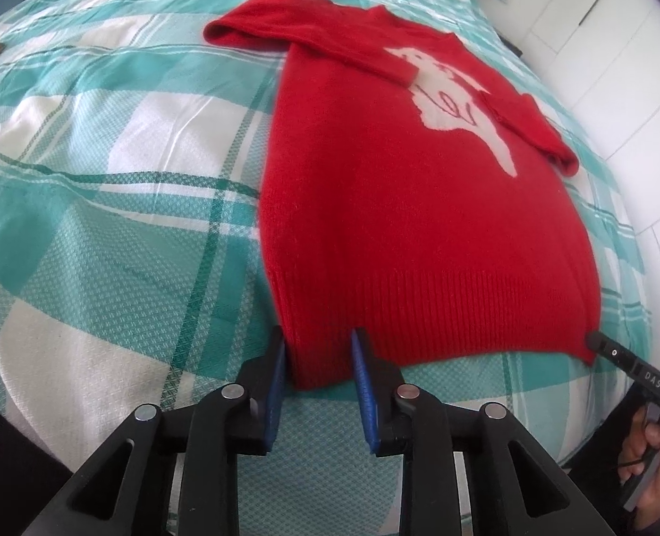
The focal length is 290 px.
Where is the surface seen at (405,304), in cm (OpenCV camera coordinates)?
(3.6, 1.7, 13.4)

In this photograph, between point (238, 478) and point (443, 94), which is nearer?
point (238, 478)

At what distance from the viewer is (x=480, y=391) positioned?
5.13 inches

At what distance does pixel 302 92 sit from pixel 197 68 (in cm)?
9.2

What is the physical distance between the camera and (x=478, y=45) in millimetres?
452

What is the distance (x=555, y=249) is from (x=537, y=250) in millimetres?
38

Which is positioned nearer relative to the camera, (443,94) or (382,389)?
(382,389)

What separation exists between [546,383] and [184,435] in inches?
8.61

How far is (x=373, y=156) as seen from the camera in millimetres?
169

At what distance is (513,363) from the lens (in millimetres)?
149

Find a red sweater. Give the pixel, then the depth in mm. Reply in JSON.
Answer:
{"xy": [420, 213], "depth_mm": 161}

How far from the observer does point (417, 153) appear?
18.5 cm

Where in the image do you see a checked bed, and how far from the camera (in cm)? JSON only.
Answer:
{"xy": [99, 213], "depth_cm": 10.7}

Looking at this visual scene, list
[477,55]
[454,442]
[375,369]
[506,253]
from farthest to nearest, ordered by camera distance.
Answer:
[477,55] → [506,253] → [375,369] → [454,442]

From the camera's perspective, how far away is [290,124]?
161mm

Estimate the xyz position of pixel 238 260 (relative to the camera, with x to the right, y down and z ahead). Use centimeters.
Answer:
(-3.9, -0.3, 12.1)

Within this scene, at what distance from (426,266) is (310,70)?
181 mm

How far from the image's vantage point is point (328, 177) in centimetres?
14.9

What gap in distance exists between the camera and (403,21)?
1.083 feet
